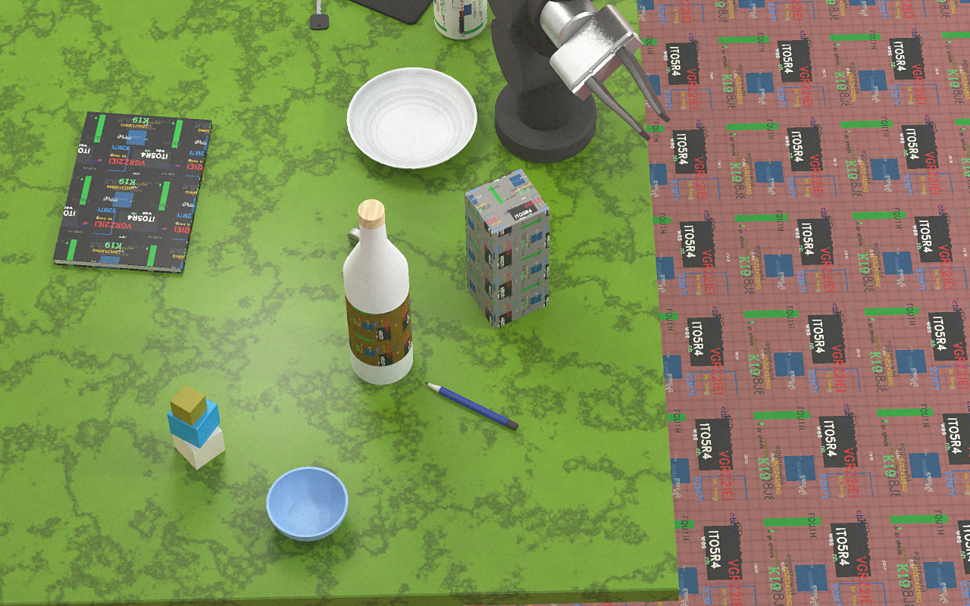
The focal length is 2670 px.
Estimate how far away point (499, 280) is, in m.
3.21
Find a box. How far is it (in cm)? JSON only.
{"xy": [507, 248], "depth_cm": 316.8}
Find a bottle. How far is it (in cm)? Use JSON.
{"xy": [377, 302], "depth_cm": 310.4}
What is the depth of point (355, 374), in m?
3.25
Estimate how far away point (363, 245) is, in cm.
305.8
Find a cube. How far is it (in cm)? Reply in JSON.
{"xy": [189, 405], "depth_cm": 309.4}
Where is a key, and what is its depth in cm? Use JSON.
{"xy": [319, 19], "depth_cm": 358.1}
